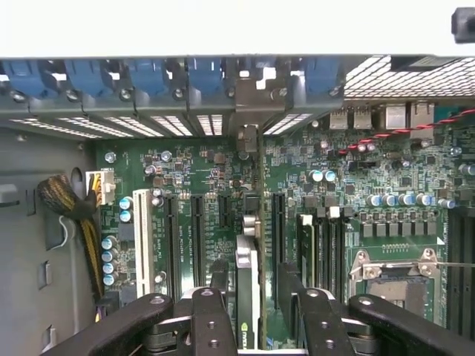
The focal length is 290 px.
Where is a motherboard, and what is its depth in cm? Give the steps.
Position in the image: (352, 207)
Endpoints: (103, 247), (447, 224)
Apparent span = √((447 − 103)² + (247 − 224)²) = 345 px
True span ≈ 27.4 cm
Depth = focal length × true span ÷ apparent span = 290 × 27.4 ÷ 345 = 23.0 cm
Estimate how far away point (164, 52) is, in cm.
7.3
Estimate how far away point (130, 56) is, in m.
0.07
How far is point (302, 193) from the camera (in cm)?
23.0
